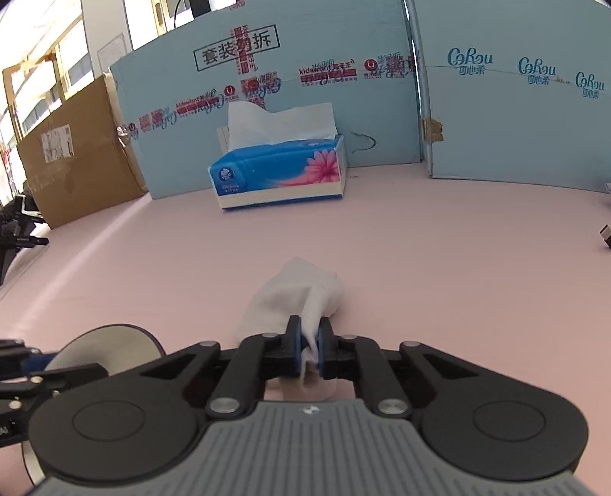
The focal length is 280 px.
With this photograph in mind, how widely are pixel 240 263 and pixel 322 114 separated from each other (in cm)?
23.9

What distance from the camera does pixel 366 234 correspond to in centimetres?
25.9

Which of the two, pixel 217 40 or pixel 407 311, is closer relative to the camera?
pixel 407 311

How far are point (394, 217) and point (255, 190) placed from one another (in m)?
0.165

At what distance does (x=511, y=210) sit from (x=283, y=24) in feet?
1.204

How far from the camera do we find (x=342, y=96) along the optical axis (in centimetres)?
35.2

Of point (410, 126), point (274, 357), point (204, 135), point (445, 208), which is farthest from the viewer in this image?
point (204, 135)

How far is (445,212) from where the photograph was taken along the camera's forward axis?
264mm

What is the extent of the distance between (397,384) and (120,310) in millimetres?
267

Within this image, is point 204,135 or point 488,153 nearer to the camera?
point 488,153

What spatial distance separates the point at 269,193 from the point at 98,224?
0.415 metres

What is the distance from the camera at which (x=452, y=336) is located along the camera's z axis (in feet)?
0.494

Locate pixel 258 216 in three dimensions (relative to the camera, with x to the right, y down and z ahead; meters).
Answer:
(-0.055, -0.038, 0.332)

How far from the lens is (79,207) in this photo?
55.7 cm

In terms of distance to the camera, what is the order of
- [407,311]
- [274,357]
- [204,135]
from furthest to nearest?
[204,135] > [407,311] > [274,357]

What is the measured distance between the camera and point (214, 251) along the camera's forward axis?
11.31 inches

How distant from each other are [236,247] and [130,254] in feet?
0.546

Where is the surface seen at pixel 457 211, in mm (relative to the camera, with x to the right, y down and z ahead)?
(154, -38, 261)

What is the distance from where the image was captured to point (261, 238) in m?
0.290

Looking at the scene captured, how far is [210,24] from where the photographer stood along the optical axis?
0.307 m

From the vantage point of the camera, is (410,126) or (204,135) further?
(204,135)

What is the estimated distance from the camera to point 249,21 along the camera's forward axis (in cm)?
30.3

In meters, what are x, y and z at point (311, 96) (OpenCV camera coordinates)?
(0.008, -0.210, 0.357)
